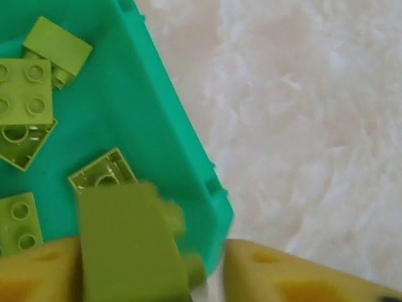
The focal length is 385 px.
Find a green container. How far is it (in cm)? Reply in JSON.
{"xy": [139, 76], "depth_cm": 17.3}
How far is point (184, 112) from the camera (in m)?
0.171
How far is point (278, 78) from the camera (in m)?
0.288
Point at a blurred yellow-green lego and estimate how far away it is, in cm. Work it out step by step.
Location: (134, 260)
Edges: (83, 268), (202, 261)
Span in the image = √((202 - 83)² + (268 - 261)²) = 119 px
Physical span ≈ 2.5 cm
Distance from the camera = focal length × physical span / span in the image = 385 × 2.5 / 119 = 8.1 cm
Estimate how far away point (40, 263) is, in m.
0.075
